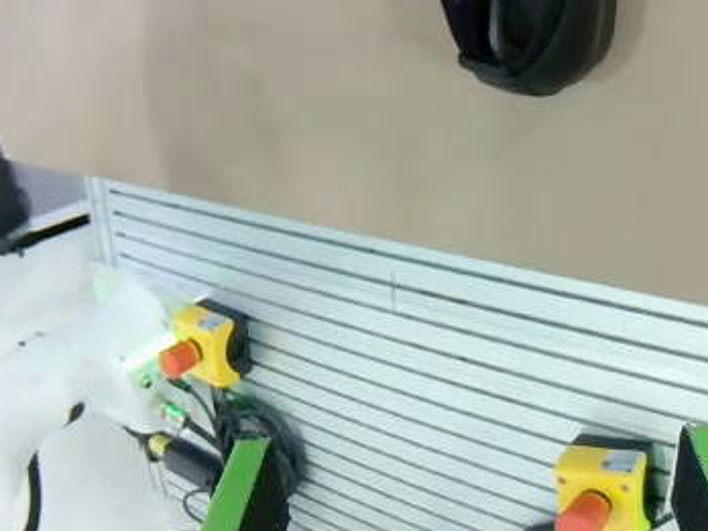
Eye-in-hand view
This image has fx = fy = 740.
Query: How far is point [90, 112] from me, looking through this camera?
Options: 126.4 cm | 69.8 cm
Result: 69.8 cm
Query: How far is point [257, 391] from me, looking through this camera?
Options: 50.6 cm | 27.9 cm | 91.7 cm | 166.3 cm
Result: 91.7 cm
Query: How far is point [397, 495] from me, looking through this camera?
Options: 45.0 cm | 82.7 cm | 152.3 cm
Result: 82.7 cm
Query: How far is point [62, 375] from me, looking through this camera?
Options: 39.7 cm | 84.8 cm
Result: 84.8 cm
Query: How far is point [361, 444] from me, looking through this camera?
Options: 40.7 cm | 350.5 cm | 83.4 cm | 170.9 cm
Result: 83.4 cm
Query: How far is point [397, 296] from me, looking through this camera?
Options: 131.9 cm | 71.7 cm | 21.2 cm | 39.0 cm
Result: 71.7 cm
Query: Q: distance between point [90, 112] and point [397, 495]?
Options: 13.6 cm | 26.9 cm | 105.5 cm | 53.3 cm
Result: 53.3 cm
